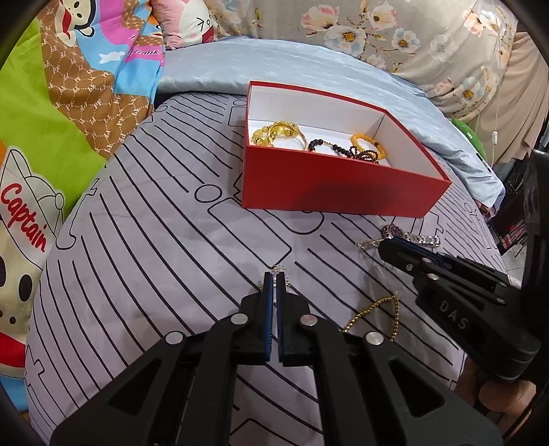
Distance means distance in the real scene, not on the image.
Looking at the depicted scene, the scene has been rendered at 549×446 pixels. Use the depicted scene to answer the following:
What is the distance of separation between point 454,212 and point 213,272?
36.5cm

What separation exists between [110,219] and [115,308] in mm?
84

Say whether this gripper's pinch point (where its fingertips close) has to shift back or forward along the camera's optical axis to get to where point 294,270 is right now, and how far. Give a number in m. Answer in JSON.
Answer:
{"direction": "forward", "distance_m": 0.030}

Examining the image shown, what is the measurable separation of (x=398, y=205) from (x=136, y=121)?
41.8cm

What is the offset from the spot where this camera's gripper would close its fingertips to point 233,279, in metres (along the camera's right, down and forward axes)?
(-0.030, 0.006, 0.017)

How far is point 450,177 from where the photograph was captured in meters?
0.329

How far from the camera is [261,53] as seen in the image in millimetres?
539

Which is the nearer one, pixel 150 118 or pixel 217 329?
pixel 217 329

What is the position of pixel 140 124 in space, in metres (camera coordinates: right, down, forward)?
(-0.209, -0.153, 0.254)

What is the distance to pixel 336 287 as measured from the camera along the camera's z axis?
157mm

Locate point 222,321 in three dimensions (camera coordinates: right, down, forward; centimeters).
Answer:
(-2.1, 4.0, 7.7)

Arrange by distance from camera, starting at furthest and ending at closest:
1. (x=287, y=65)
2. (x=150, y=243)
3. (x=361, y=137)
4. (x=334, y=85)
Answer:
(x=287, y=65), (x=334, y=85), (x=361, y=137), (x=150, y=243)

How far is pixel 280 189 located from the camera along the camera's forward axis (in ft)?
0.561

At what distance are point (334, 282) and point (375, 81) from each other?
34.91 inches

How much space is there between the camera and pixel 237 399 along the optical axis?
98mm

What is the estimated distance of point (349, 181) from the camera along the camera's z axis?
0.549 feet

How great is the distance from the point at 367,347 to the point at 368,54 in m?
1.308

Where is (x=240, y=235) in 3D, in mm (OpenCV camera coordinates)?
(-27, 10, 169)

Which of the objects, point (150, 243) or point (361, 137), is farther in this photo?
point (361, 137)

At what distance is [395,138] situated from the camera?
0.271m

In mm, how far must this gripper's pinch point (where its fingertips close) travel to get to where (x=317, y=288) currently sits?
44

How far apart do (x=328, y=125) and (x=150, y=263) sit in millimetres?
311

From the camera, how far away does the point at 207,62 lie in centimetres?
38.6

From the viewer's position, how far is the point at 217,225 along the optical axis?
17.1 centimetres

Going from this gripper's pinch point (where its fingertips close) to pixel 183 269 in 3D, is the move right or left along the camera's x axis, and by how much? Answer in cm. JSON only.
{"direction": "left", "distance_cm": 6.7}

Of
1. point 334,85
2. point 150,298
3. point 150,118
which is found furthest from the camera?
point 334,85

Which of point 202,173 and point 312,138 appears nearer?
point 202,173
